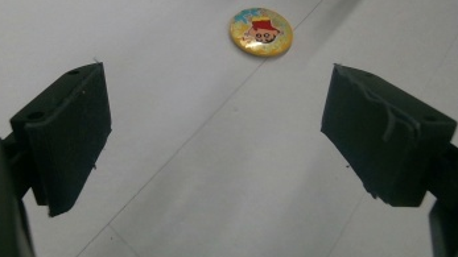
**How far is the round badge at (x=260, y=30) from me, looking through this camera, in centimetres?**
The round badge at (x=260, y=30) lies at roughly 19.7 cm from the camera.

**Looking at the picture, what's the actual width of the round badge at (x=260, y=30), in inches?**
The round badge at (x=260, y=30) has a width of 1.7 in.

